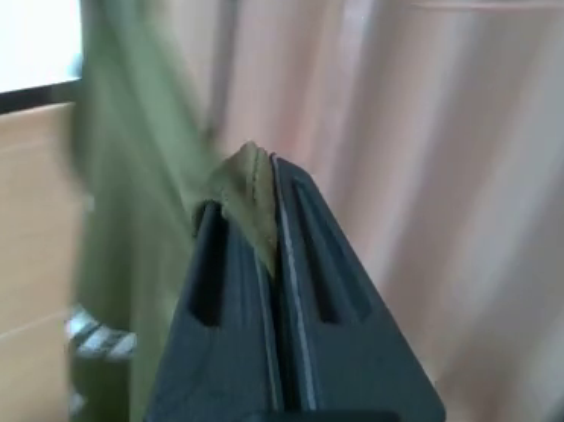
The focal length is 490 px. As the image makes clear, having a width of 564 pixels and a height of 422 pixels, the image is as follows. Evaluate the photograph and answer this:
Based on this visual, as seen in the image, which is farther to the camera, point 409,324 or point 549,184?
point 409,324

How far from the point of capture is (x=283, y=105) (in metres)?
0.993

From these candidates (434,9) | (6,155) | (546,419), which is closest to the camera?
(434,9)

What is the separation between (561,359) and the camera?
2.733ft

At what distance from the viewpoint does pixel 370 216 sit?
973 millimetres

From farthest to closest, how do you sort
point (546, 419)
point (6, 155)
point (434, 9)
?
point (6, 155), point (546, 419), point (434, 9)

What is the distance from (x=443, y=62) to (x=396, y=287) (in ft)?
1.468

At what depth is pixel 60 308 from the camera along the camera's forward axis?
3.727ft

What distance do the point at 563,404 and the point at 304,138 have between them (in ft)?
2.095

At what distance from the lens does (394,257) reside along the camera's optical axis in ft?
3.226

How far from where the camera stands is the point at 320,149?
3.327 feet

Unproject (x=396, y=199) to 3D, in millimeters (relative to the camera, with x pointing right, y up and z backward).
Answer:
(203, 21, -925)

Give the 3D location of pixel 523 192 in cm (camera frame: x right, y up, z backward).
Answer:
(35.3, 2.9, -77.0)

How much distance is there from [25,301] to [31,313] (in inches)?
1.74

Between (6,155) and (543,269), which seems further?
(6,155)

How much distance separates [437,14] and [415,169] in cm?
25.8

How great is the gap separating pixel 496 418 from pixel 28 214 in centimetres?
125.7

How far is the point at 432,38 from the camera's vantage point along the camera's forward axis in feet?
2.521

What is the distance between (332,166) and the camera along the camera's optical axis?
1002 mm

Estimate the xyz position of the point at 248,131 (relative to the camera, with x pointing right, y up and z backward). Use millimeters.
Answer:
(-81, 190, -1173)

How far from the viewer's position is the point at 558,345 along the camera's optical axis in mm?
828

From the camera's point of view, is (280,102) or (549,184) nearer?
(549,184)

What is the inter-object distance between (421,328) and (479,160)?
39.3 cm
